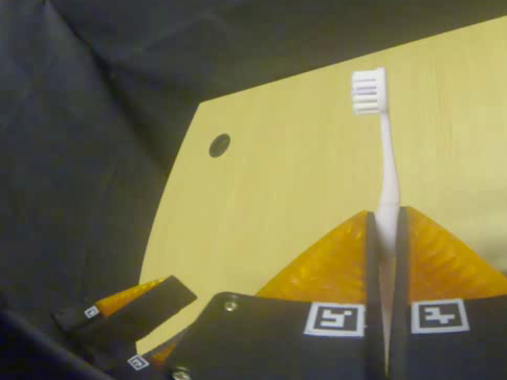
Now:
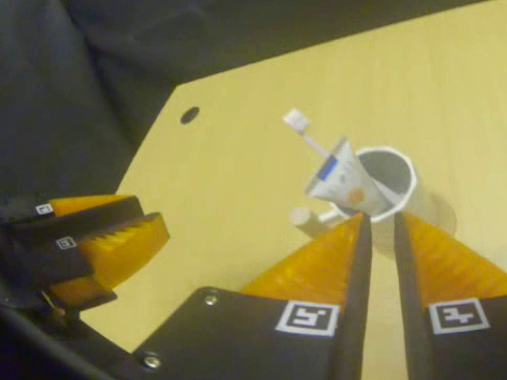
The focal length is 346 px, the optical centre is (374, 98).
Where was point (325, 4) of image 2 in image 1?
[377, 3]
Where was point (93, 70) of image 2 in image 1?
[104, 92]
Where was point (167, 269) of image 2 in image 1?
hidden
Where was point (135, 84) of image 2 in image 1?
[156, 95]
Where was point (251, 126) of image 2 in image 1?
[303, 163]
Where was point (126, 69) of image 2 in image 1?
[142, 82]
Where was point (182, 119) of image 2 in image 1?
[212, 151]
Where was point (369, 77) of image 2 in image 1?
[445, 100]
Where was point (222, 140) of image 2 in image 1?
[268, 181]
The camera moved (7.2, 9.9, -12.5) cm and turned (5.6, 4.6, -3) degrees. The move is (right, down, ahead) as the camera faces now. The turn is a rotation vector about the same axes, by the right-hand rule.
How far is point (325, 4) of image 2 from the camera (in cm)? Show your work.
Match in image 1: (377, 3)
Lens distortion: too large to triangulate
Depth ≈ 70.5 cm
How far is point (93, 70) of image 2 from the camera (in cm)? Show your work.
Match in image 1: (104, 92)
Lens distortion: too large to triangulate
Depth ≈ 75.0 cm
